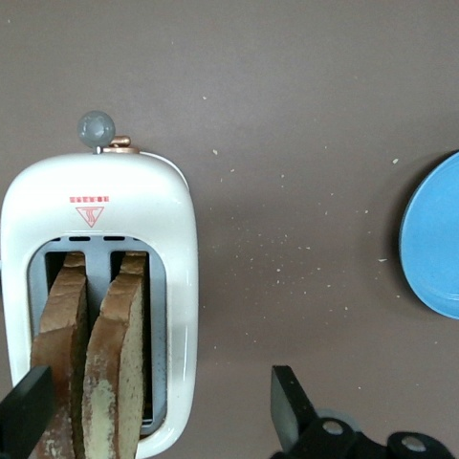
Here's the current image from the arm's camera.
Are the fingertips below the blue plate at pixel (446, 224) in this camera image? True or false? true
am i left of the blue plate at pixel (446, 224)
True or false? true
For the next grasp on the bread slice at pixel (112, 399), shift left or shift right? left
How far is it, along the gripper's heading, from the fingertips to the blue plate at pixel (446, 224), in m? 0.250 m
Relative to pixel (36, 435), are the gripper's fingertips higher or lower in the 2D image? higher
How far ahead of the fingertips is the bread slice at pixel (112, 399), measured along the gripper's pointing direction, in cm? 1.1 cm
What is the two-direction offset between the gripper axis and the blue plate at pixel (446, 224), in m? 0.298 m to the right, 0.051 m up
